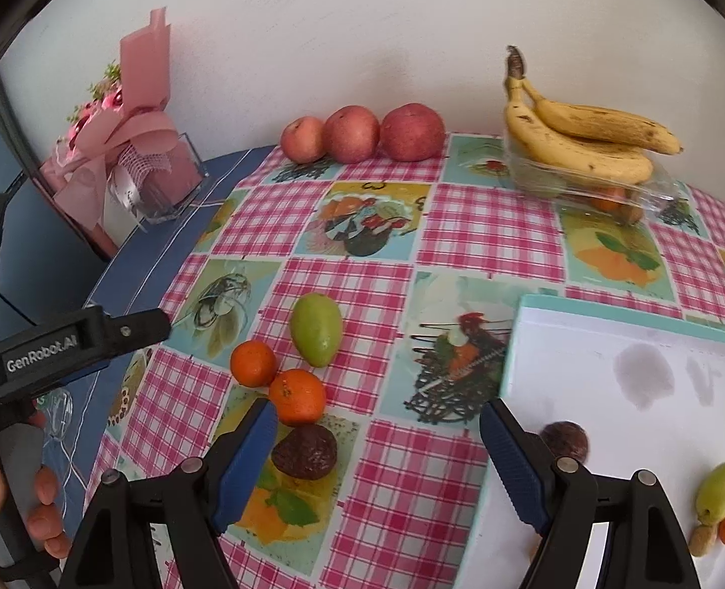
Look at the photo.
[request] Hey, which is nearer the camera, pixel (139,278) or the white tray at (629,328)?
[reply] The white tray at (629,328)
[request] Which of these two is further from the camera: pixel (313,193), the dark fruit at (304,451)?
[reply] Pixel (313,193)
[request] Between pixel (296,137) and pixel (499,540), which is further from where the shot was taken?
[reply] Pixel (296,137)
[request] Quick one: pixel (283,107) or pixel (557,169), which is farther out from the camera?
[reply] Pixel (283,107)
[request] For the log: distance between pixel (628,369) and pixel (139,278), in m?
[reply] 0.573 m
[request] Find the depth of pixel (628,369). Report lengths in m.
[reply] 0.150 m
